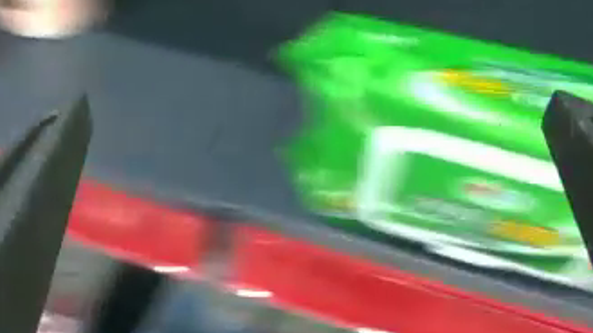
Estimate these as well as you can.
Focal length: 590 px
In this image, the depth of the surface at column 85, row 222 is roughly 14.3 in.
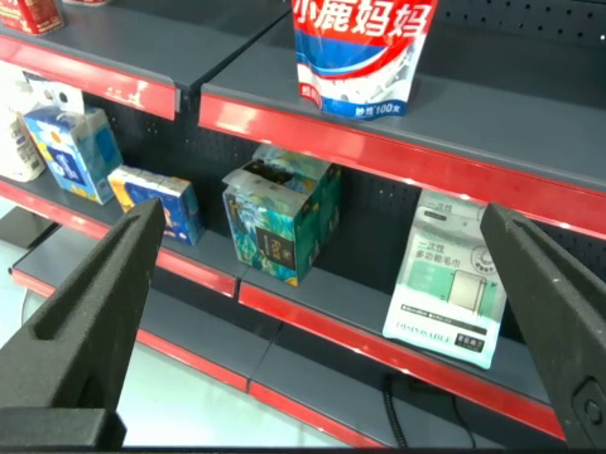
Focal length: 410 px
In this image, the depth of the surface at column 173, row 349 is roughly 40.4 in.
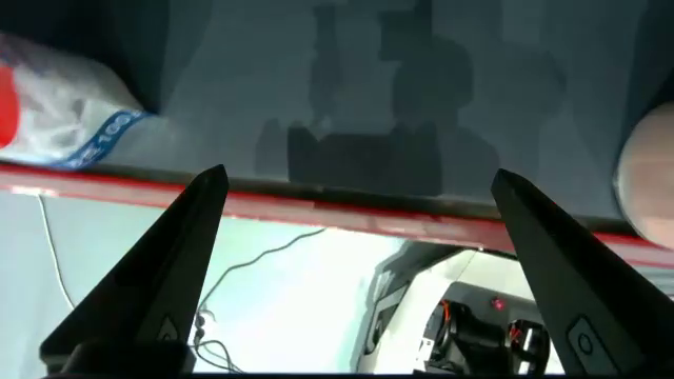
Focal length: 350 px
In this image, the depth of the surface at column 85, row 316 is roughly 2.8 in.
